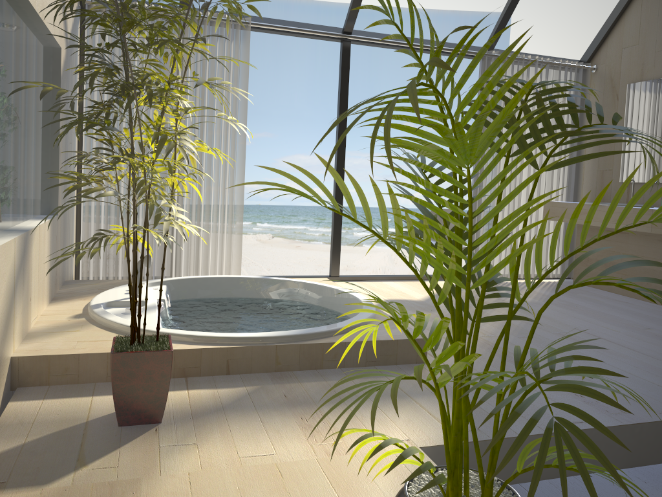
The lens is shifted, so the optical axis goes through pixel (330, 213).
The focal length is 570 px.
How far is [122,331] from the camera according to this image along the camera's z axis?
265 cm

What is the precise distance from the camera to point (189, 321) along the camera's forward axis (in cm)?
330

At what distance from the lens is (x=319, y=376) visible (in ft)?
8.35

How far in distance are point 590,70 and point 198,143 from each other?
4.63 metres

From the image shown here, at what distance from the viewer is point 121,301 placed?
10.3 feet

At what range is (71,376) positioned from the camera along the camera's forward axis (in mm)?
2313

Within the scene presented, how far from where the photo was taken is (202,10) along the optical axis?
4484mm

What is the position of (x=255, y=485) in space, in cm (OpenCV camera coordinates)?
(-22, 77, 163)

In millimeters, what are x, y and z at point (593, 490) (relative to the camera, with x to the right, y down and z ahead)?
(368, 386, 802)

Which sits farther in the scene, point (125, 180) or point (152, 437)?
point (125, 180)

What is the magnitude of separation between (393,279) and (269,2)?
456 inches

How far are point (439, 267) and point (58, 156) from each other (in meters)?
2.94

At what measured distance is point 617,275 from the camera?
5.00m

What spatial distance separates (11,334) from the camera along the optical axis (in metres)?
2.25

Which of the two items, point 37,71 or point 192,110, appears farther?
point 37,71

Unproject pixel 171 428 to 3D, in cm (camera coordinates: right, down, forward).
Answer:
(-55, 73, 196)

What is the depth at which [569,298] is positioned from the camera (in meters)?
4.68

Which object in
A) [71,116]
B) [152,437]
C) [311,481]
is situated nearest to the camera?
[311,481]

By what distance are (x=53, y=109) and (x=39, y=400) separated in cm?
183

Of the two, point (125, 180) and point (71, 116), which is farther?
point (125, 180)

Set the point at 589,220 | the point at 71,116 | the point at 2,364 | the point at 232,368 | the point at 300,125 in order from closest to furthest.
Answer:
the point at 589,220
the point at 2,364
the point at 232,368
the point at 71,116
the point at 300,125

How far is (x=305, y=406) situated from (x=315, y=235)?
13.2 m

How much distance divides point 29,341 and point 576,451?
2314mm
